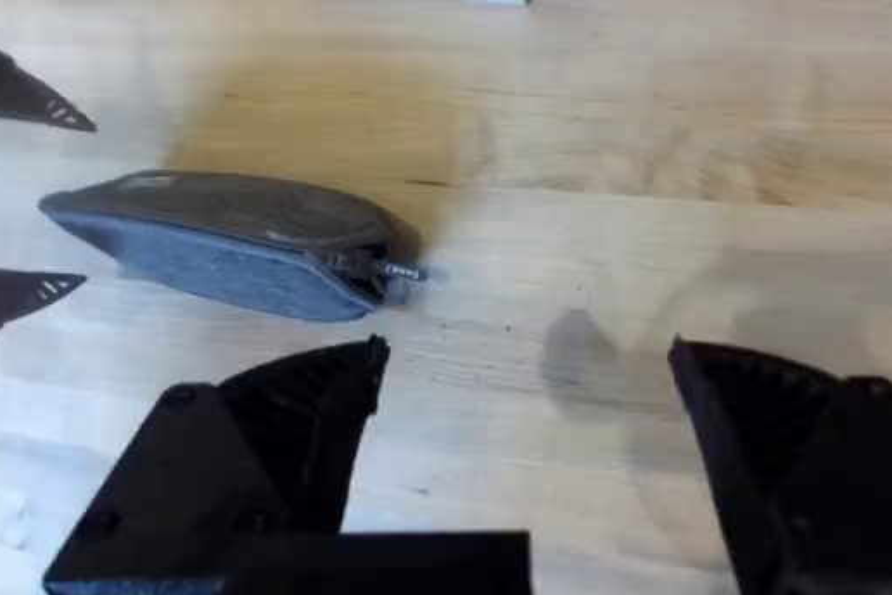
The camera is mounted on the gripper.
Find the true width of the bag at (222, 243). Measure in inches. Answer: Around 3.4 in, I'd say.
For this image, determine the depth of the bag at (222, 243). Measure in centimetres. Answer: Roughly 37.6 cm.
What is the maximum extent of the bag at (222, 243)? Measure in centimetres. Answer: My estimate is 24.3 cm.
